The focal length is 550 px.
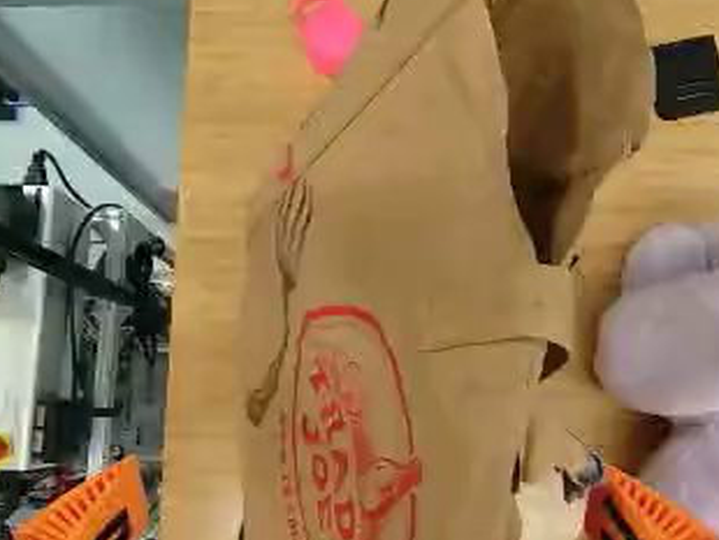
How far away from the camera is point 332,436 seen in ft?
0.92

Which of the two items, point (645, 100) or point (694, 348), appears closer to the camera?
point (645, 100)

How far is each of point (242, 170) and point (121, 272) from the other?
40.3 centimetres

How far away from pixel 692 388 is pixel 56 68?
2.674 ft

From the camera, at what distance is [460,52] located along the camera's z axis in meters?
0.17

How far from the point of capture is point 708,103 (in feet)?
1.60

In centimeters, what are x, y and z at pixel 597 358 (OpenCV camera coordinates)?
(17.7, 6.7, 40.7)

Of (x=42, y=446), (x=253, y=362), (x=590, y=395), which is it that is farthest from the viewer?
(x=42, y=446)

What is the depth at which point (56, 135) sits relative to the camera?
130.6 centimetres

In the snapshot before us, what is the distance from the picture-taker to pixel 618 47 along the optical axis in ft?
0.62

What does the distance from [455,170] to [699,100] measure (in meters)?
0.42

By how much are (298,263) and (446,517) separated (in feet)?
0.52

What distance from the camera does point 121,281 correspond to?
2.601 feet

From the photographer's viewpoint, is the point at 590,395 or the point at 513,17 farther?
the point at 590,395

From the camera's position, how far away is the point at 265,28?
527 millimetres

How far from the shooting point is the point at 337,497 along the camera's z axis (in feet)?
0.88

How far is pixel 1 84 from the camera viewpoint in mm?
1313

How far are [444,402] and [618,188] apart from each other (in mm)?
383

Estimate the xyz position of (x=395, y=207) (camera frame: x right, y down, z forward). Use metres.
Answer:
(0.012, -0.021, 0.200)

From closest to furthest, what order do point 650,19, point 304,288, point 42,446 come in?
point 304,288, point 650,19, point 42,446

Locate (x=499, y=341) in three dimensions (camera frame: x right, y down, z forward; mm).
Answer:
(38, 20, 150)

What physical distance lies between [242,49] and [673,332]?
0.42 m

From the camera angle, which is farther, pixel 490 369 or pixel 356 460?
pixel 356 460
